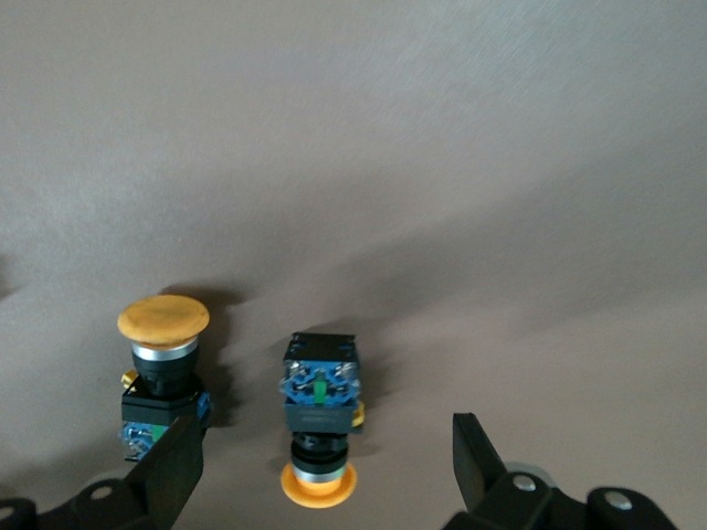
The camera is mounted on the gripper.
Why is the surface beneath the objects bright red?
It is not red; it is grey.
distance camera the black-bodied yellow-capped button at <319, 424>
Maybe 20.1 cm.
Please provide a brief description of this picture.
Two push-button switches lie on a plain grey surface, with parts of a black gripper visible along the lower edge.
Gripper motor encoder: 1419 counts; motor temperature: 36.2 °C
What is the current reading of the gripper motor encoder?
1419 counts
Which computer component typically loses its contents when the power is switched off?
Random-access memory (RAM)
How far is point <291, 171> from me, looking through this camera?
It's roughly 19.5 cm from the lens.
What's the straight distance from the black-bodied yellow-capped button at <319, 424> over to point <296, 36>?
Roughly 17.3 cm.
